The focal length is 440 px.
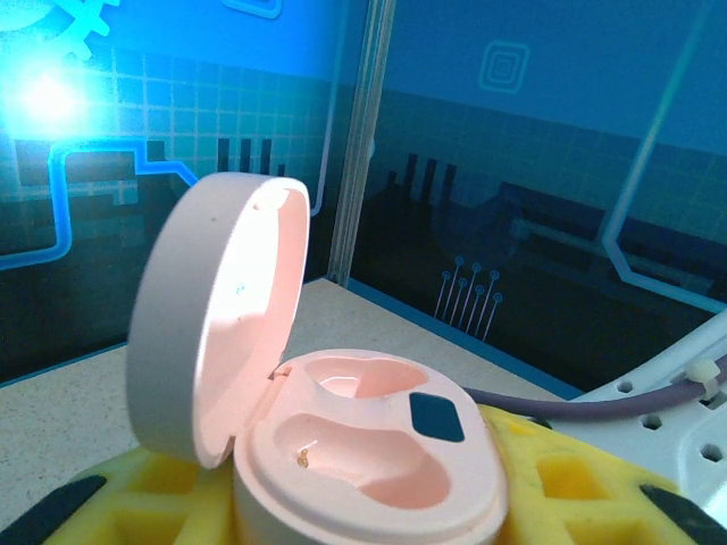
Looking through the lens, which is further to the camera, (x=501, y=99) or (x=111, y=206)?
(x=501, y=99)

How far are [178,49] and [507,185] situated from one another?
21.53 inches

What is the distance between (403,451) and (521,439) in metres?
0.020

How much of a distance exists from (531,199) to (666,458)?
0.649 m

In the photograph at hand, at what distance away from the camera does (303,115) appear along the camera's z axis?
79.6cm

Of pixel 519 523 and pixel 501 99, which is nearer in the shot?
pixel 519 523

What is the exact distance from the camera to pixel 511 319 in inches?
31.81

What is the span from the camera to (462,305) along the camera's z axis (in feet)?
2.841

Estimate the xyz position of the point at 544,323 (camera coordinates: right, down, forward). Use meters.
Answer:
(0.318, 0.090, 0.773)

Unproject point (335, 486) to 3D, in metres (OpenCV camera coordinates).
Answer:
(-0.003, 0.026, 0.053)

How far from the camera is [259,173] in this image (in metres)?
0.768

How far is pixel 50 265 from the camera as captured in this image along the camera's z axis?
55.8 centimetres

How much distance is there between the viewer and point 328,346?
73.6cm

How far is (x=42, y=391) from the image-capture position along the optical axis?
541mm

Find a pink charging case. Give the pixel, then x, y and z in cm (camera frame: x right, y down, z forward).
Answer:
(375, 454), at (0.2, 2.7, 6.6)

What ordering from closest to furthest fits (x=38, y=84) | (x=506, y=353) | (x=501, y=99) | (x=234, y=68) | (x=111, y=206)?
(x=38, y=84) < (x=111, y=206) < (x=234, y=68) < (x=501, y=99) < (x=506, y=353)

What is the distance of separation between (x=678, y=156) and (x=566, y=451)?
0.704 m

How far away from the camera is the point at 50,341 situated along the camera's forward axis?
593mm
